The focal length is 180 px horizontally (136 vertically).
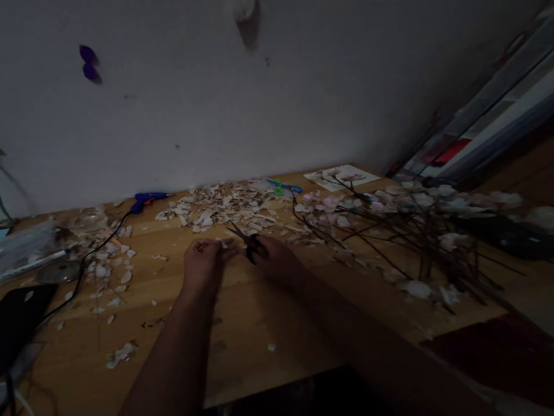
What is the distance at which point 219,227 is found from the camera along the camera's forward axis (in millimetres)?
456

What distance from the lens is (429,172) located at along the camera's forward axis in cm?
185.8

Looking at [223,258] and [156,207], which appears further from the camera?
[156,207]

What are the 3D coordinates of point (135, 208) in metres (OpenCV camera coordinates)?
(-0.410, 0.000, 0.448)

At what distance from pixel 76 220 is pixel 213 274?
18.23 inches

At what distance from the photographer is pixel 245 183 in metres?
0.628

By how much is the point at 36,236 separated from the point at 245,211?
1.736 feet

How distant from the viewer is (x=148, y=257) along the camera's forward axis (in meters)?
0.352

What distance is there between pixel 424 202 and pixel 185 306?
1.830ft

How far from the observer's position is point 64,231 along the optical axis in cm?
35.4

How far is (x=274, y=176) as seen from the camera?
0.694 m

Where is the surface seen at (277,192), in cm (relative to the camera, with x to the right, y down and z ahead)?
(-0.4, -6.2, 59.4)

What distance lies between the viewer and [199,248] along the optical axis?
0.335 m

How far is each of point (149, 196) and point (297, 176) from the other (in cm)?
51.7

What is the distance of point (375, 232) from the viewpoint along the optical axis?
0.518m

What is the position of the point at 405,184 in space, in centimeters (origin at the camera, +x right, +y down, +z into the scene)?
(28.5, -7.3, 53.7)

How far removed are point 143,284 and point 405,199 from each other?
0.627 metres

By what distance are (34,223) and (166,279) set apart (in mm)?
477

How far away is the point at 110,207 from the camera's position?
17.59 inches
